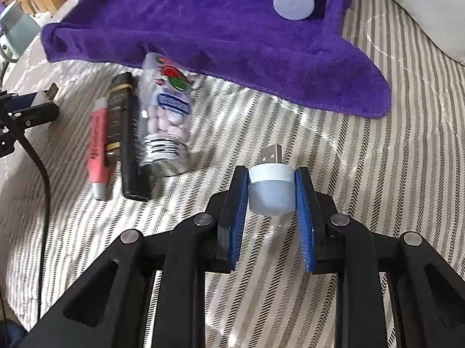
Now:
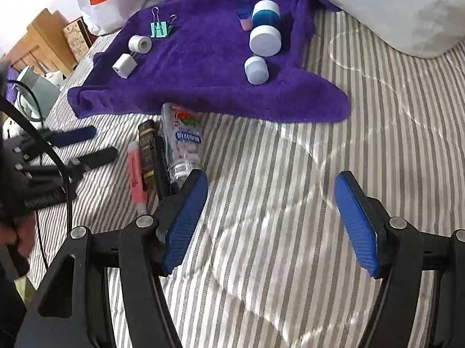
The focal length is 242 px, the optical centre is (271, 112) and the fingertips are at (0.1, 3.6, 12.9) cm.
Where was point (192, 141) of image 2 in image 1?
[178, 110]
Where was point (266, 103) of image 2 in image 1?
[290, 73]
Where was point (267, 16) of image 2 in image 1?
out of view
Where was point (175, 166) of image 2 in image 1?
[150, 143]
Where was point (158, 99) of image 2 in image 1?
[144, 47]
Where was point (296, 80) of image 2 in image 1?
[338, 50]
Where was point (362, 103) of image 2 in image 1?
[404, 101]
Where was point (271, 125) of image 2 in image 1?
[290, 106]
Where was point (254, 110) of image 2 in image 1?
[270, 81]
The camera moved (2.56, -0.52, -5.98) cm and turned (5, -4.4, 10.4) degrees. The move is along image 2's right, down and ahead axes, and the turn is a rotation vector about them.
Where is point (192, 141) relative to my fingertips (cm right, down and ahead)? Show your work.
Match in image 1: (178, 110)
Lens distortion: small
With the camera's turn undone = (178, 110) rotated by (-5, 4.4, -10.4) degrees = (201, 146)
Parallax in x = 201 - 192 = 9 px, too small to triangulate
Depth ≈ 20.8 cm
Right of the camera ≈ -7.1 cm
Down from the camera ≈ 2.6 cm
Offset = (right, down, depth) - fingertips = (-7.1, 2.6, 20.8) - (0.1, 3.6, 12.9) = (-7.2, -1.0, 7.9) cm
Is that point where the fingertips would close? no
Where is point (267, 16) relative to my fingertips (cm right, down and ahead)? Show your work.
Match in image 1: out of view, so can't triangulate
Depth ≈ 26.8 cm
Right of the camera ≈ -0.4 cm
Down from the camera ≈ -11.3 cm
Offset = (right, down, depth) - fingertips = (-0.4, -11.3, 26.8) - (0.1, 3.6, 12.9) = (-0.5, -14.9, 13.9) cm
Is that point where the fingertips would close? no
